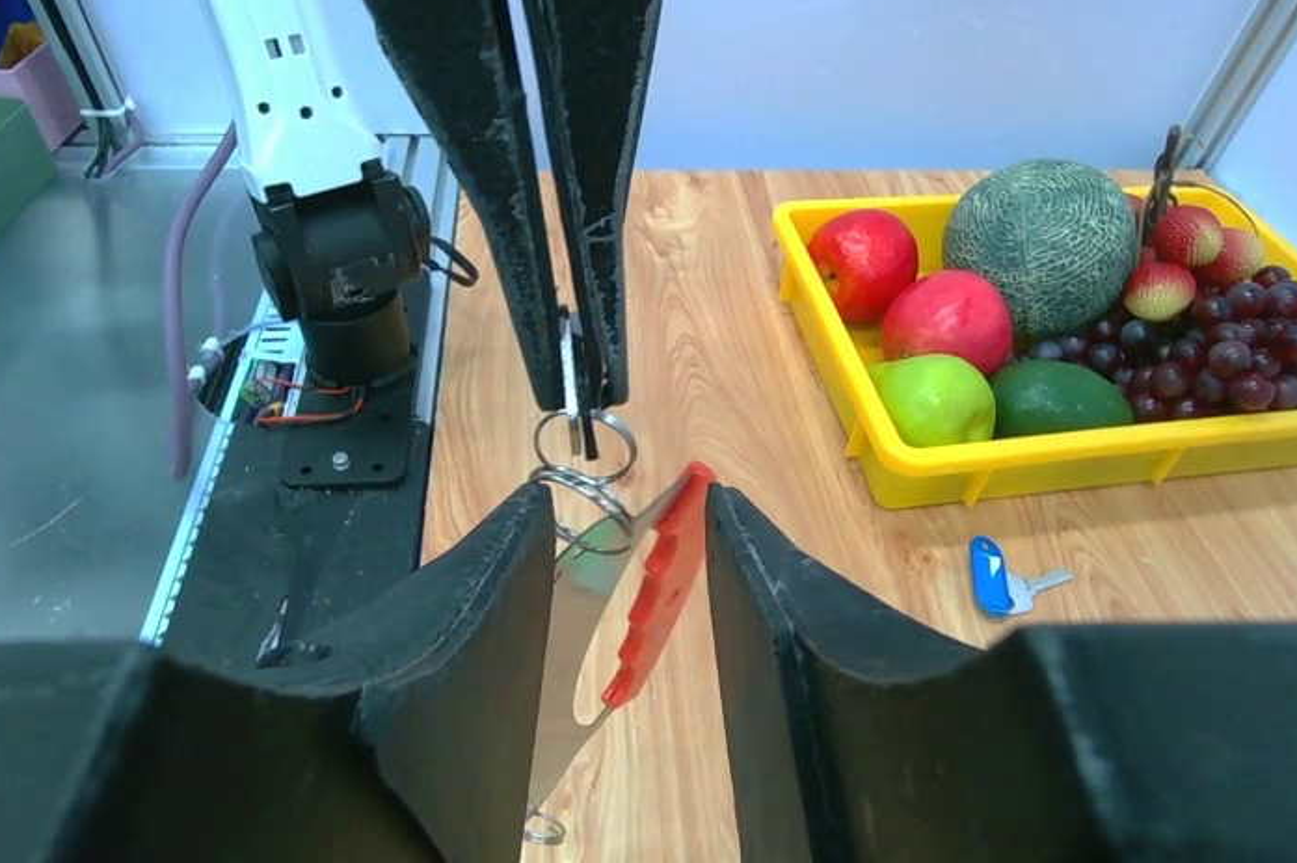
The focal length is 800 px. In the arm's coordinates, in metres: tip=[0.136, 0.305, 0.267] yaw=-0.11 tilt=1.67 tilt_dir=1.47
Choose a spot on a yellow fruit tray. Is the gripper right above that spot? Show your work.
Yellow fruit tray: at (916, 477)
Where the gripper would land: (605, 508)
Gap right in the picture ≈ 0.165 m
Gap up in the picture ≈ 0.183 m
Picture right, in the arm's axes = (cos(yaw), sin(yaw)) = (cos(-0.11), sin(-0.11)) = (0.994, -0.110)
Picture up, in the arm's axes = (-sin(yaw), cos(yaw)) = (0.110, 0.994)
Move = gap right × picture right + gap up × picture up = 0.165 × (0.994, -0.110) + 0.183 × (0.110, 0.994) = (0.184, 0.164) m
Goal = tip + move = (0.136, 0.305) + (0.184, 0.164) = (0.320, 0.469) m
Distance to move = √(0.184² + 0.164²) = 0.246 m
Lined up (within 0.02 m)? 0.246 ≥ 0.02, so no
